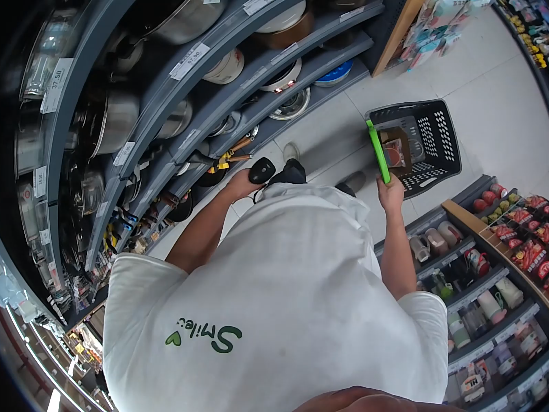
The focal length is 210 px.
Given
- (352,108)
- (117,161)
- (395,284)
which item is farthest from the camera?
(352,108)

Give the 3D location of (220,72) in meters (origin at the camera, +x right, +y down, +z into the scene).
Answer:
(-0.171, -0.395, 0.525)

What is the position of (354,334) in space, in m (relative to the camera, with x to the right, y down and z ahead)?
(0.082, 0.138, 0.183)

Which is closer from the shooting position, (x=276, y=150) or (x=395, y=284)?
(x=395, y=284)

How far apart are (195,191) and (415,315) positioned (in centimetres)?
150.9

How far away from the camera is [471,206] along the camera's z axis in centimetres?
93.8

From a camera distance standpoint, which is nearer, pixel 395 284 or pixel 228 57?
pixel 395 284

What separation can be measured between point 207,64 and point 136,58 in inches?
10.33

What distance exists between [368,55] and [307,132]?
64.3 cm

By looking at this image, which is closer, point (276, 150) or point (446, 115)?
point (446, 115)

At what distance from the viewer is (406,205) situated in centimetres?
126.3

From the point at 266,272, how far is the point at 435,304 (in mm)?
296

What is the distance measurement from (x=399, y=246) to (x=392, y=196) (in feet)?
0.476

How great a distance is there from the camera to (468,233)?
2.607 feet

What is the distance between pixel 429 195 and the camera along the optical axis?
1.218m

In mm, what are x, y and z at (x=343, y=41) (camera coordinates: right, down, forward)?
(285, -736, 690)

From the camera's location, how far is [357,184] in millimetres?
1235

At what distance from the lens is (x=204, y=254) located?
39.7cm

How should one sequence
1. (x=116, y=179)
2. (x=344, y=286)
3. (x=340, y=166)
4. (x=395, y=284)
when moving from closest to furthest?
(x=344, y=286)
(x=395, y=284)
(x=116, y=179)
(x=340, y=166)

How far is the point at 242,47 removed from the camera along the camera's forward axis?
0.537 m

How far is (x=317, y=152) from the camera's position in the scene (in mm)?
1334

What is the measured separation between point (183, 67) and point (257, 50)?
300 mm

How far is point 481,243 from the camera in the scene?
0.658 meters
